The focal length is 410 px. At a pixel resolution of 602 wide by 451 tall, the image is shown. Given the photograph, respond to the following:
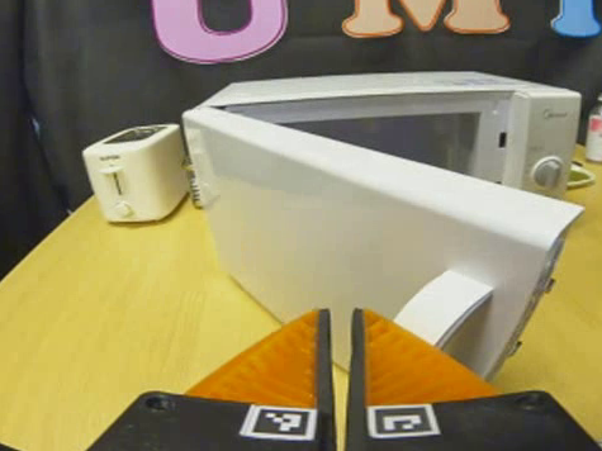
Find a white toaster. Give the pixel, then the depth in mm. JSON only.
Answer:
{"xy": [137, 171], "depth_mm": 579}

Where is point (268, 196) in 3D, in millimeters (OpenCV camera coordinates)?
(-22, -21, 268)

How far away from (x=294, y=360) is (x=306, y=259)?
0.145 meters

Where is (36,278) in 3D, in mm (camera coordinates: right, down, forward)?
(-375, 99, 482)

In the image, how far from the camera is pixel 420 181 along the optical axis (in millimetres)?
166

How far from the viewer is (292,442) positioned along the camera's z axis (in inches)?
2.88

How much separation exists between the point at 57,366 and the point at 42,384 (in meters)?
0.031

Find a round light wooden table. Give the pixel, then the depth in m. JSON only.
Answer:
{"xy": [127, 299], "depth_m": 0.438}

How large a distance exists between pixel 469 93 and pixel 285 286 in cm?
29.5

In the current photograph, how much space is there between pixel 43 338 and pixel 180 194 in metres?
0.396

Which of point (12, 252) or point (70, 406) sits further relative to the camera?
point (12, 252)

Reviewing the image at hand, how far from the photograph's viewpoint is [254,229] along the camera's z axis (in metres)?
0.314

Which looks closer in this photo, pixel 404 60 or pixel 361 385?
pixel 361 385

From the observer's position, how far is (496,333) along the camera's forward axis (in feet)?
0.500

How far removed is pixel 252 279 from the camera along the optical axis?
0.374 m

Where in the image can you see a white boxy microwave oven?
[418,115]

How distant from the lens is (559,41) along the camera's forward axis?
697 mm

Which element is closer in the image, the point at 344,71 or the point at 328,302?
the point at 328,302

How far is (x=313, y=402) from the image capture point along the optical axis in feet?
0.308

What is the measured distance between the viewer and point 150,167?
592 mm
